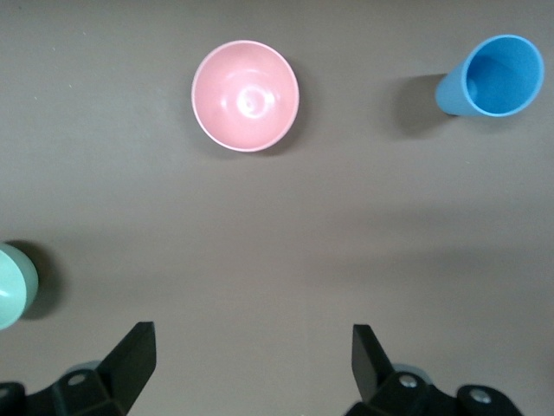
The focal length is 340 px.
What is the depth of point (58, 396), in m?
0.098
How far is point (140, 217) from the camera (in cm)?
50.9
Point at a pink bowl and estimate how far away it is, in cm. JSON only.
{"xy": [245, 86], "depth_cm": 46.2}
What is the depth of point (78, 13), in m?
0.468
